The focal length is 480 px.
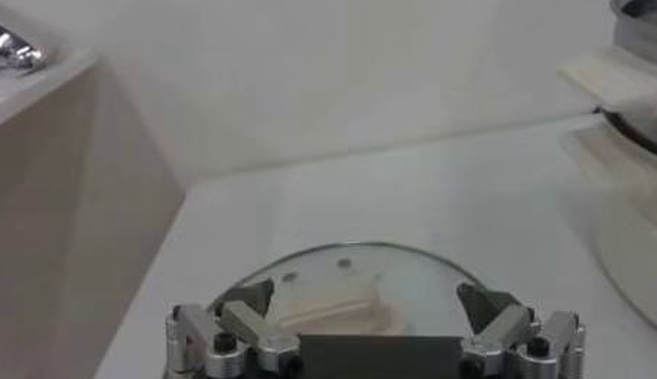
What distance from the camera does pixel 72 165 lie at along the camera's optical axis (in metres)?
0.710

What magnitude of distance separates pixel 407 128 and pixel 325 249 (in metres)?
0.249

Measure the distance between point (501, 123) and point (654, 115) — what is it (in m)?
0.397

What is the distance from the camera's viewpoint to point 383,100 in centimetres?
63.7

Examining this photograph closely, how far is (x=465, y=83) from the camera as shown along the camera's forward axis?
61.9cm

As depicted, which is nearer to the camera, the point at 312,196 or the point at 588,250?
the point at 588,250

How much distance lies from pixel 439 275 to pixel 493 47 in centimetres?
32.8

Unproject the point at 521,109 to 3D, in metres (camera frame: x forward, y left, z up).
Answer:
(0.634, -0.265, 0.110)

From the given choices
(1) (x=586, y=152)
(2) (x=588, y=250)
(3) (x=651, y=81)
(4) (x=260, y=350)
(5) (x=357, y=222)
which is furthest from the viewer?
(5) (x=357, y=222)

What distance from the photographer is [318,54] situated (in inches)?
23.98

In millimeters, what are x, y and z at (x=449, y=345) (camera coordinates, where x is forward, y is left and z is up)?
(159, -41, -52)

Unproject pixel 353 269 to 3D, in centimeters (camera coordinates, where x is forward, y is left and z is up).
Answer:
(45.0, -2.4, -7.5)

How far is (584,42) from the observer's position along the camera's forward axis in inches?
23.03

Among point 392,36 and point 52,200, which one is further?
point 52,200

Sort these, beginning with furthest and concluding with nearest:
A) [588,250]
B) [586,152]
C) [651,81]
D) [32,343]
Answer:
[32,343]
[588,250]
[586,152]
[651,81]

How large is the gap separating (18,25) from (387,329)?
0.558 m

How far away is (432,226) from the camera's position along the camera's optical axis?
0.496 metres

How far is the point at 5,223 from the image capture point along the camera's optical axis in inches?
30.30

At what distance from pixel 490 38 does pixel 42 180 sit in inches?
26.41

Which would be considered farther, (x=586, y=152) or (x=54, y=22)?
(x=54, y=22)

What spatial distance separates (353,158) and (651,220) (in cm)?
39.2

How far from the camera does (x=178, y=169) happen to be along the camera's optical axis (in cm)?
70.6

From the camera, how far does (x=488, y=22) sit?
0.578 m
